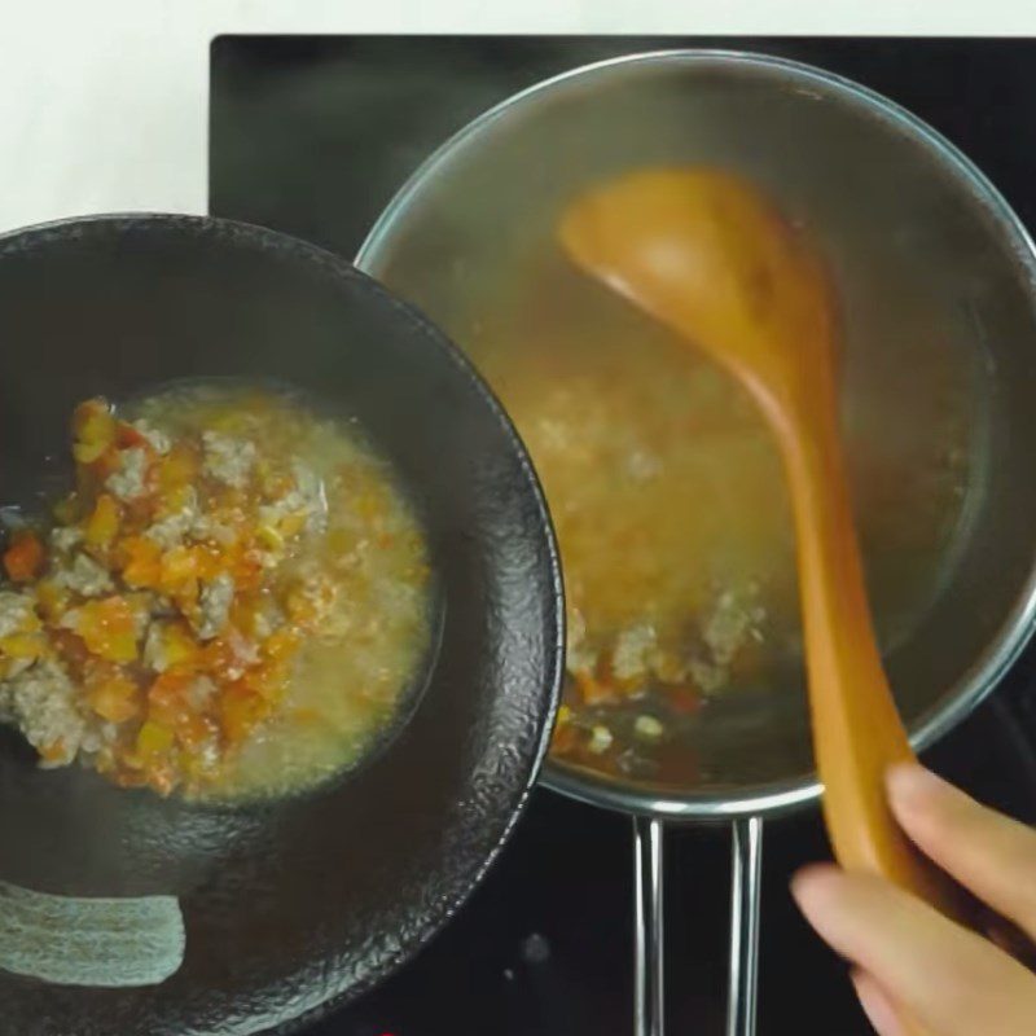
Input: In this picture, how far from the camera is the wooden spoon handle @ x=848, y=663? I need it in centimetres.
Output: 55.7 centimetres
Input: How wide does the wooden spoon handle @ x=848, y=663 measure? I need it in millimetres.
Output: 18 millimetres
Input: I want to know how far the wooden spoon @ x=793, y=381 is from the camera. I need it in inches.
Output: 23.3 inches
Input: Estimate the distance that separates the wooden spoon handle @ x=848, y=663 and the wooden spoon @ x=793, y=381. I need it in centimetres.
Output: 8.1 centimetres
